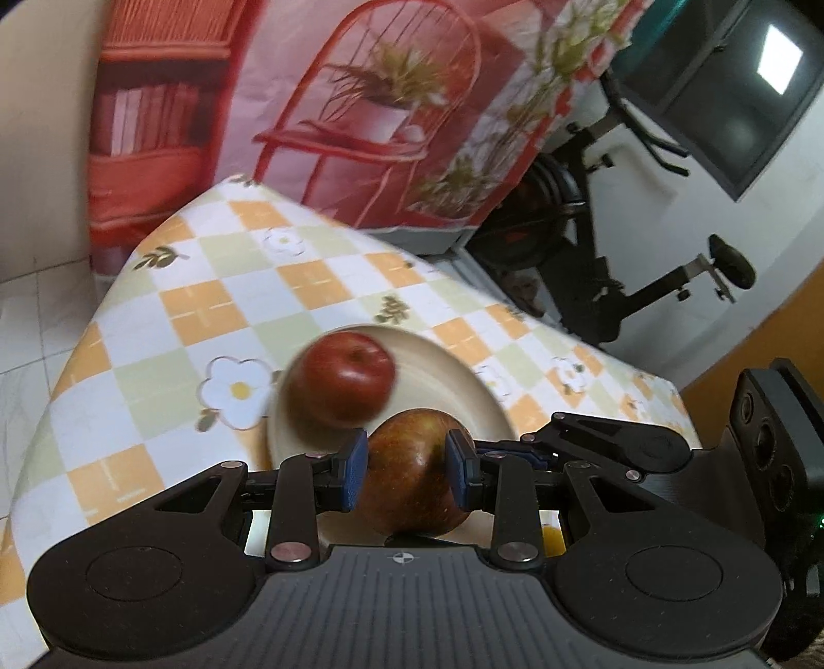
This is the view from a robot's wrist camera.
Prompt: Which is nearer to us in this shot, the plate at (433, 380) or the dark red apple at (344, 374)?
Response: the dark red apple

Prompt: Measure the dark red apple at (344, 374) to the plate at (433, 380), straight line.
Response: roughly 12.0 cm

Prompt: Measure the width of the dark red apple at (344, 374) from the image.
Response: roughly 6.1 cm

